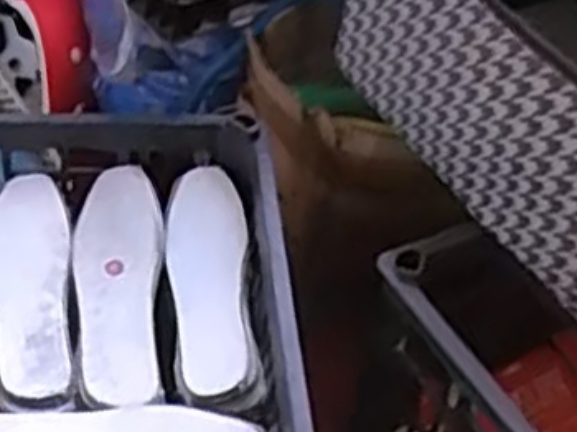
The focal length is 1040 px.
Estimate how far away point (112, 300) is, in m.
0.795
